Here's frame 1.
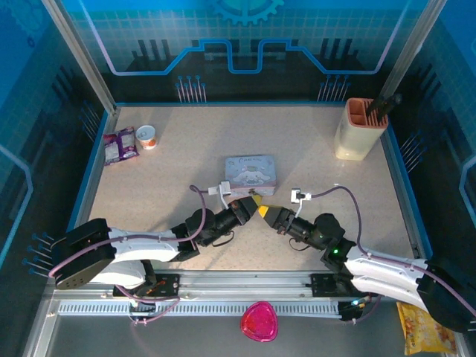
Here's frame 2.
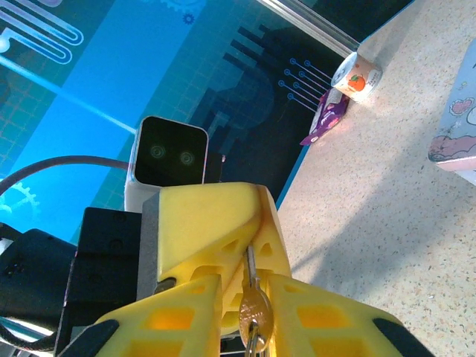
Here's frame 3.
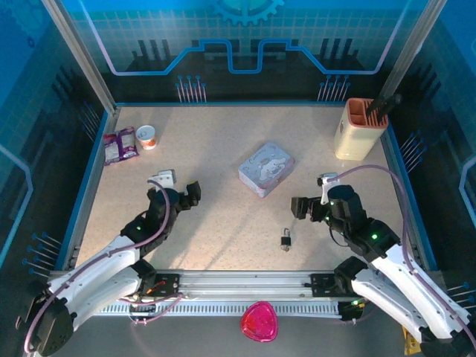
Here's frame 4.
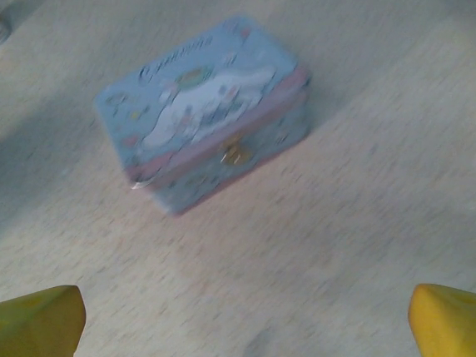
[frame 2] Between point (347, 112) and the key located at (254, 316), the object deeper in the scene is point (347, 112).
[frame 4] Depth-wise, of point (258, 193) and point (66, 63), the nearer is point (258, 193).
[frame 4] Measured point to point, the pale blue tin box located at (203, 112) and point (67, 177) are 19.9 cm apart.
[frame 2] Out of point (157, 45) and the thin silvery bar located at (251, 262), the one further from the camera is point (157, 45).
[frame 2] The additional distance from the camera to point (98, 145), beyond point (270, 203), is 60.6 cm.
